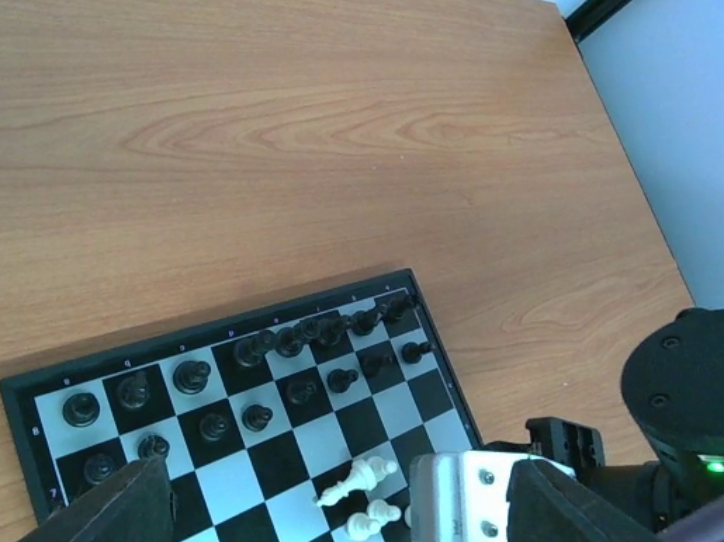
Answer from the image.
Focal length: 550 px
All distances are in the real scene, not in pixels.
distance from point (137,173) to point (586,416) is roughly 423 mm
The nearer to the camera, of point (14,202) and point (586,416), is point (14,202).
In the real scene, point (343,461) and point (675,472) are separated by 196 mm, point to point.
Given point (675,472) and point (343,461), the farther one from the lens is point (343,461).
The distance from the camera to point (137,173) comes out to 356 mm.
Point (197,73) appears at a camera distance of 409 mm.
